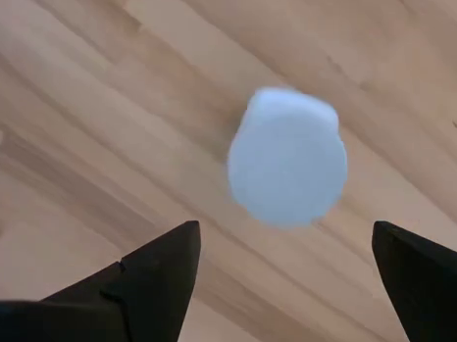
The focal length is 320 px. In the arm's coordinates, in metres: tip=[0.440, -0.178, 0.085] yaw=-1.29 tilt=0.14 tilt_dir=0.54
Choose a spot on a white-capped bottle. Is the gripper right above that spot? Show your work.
White-capped bottle: pixel (288, 157)
Going straight down, the gripper lands at: (291, 229)
Error right in the picture ≈ -0.001 m
Error up in the picture ≈ 0.025 m
Picture right, in the arm's axes = (cos(yaw), sin(yaw)) = (cos(-1.29), sin(-1.29)) = (0.277, -0.961)
Picture up, in the arm's axes = (-sin(yaw), cos(yaw)) = (0.961, 0.277)
Move = error right * picture right + error up * picture up = -0.001 * (0.277, -0.961) + 0.025 * (0.961, 0.277) = (0.024, 0.008) m
Goal = tip + move = (0.440, -0.178) + (0.024, 0.008) = (0.464, -0.170) m
Distance to move = sqrt(0.024^2 + 0.008^2) = 0.025 m
Lined up (within 0.02 m)? 0.025 >= 0.02, so no
